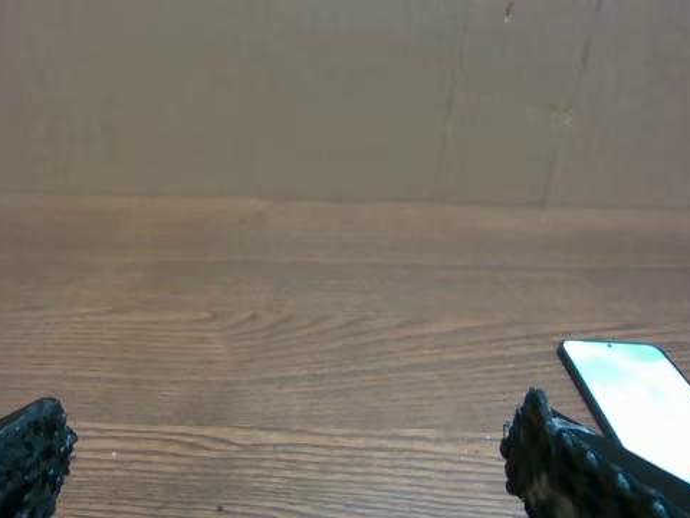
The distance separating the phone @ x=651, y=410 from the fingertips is thirty-two centimetres.
